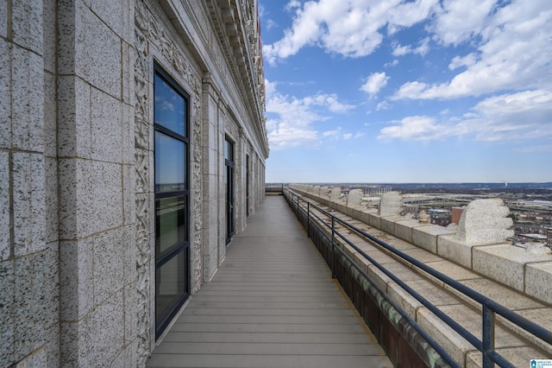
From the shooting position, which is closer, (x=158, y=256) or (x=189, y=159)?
(x=158, y=256)

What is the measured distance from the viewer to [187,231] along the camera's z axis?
375cm

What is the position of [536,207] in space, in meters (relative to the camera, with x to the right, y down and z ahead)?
(2.81, 0.26, 2.64)

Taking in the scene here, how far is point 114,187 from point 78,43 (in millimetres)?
955

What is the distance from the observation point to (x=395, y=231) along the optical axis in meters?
4.45

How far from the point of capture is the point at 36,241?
1.28 metres

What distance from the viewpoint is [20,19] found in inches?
46.7

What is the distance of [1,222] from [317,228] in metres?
5.66

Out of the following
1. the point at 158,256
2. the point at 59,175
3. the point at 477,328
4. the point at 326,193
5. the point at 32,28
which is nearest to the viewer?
the point at 32,28

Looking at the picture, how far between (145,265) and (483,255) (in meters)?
3.46

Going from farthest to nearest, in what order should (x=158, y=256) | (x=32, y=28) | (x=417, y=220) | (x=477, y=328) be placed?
(x=417, y=220) > (x=158, y=256) > (x=477, y=328) > (x=32, y=28)

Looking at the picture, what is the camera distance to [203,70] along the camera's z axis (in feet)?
13.9

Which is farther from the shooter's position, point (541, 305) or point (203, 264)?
point (203, 264)

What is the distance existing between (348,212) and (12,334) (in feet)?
23.8

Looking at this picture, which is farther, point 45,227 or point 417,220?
point 417,220

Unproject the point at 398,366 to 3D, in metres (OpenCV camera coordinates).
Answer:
(1.15, 1.72, 2.31)

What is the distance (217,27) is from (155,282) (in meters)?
4.46

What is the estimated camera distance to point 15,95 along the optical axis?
1170 millimetres

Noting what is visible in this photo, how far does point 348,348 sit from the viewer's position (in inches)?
106

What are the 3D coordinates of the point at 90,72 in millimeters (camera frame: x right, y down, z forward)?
(-1229, -736, 1631)

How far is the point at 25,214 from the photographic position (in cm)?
123

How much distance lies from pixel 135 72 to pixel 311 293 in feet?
12.3

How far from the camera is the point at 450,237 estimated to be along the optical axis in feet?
10.1
